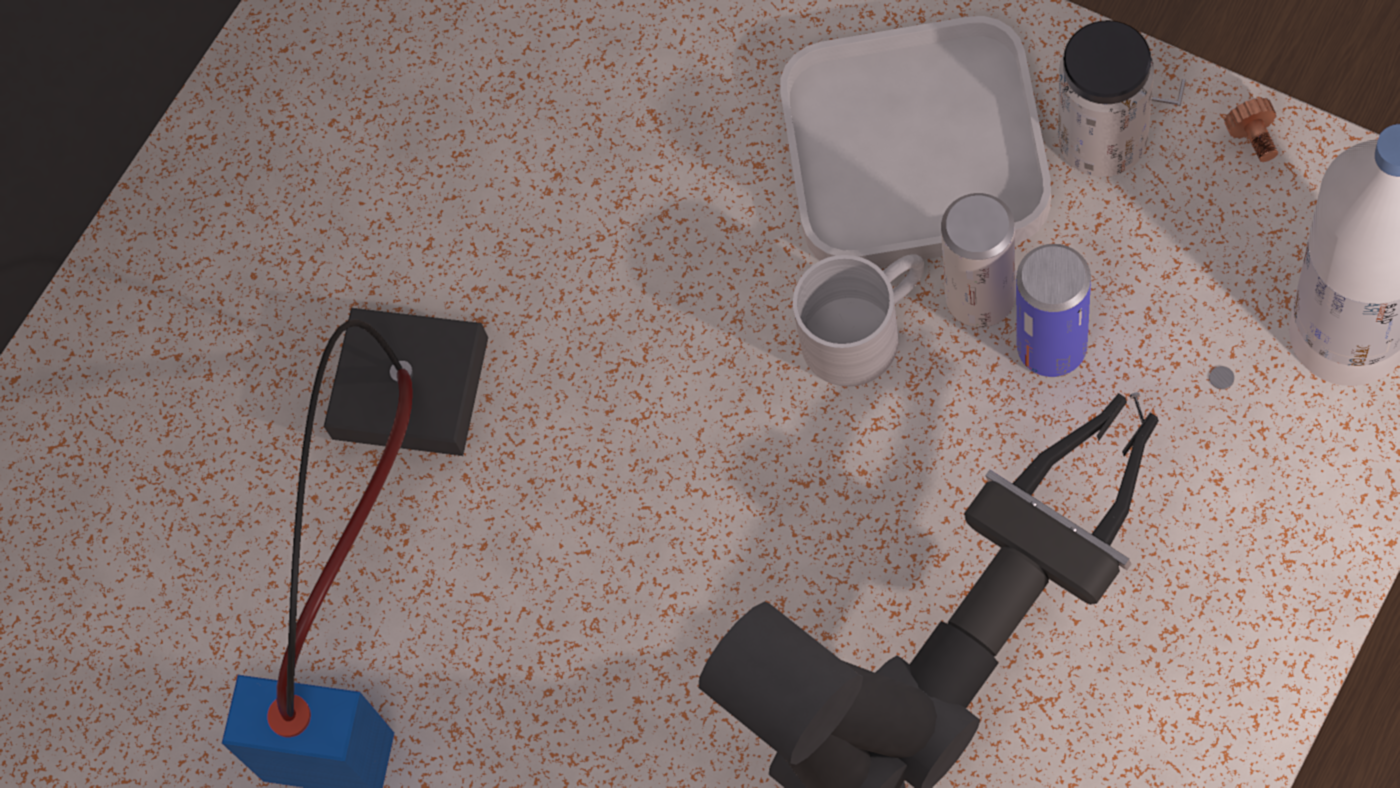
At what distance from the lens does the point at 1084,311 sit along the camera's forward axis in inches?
78.15

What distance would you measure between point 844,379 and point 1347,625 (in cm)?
41.0

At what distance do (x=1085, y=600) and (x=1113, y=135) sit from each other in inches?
14.76

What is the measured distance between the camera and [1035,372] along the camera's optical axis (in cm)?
207.4

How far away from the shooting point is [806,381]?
2.099m

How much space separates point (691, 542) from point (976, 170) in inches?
14.58

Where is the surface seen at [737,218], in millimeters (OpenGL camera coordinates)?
(29, 137, -2155)

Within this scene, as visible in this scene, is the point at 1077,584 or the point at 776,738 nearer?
the point at 776,738

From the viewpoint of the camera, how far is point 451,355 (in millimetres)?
2102

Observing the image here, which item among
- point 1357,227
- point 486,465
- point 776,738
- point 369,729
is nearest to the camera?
point 776,738

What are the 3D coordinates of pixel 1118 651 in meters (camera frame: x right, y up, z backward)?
(0.303, -0.186, -1.995)

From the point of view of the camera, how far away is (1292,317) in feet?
6.708

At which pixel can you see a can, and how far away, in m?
(979, 259), 1.978 m

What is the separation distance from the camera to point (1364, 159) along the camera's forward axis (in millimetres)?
1813

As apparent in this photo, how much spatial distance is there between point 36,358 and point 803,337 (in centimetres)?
61.5

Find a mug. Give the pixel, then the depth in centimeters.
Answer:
(851,316), 211.0 centimeters

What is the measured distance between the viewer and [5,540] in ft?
6.966

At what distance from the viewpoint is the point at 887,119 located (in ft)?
7.116

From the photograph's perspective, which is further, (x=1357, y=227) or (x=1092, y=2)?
(x=1092, y=2)
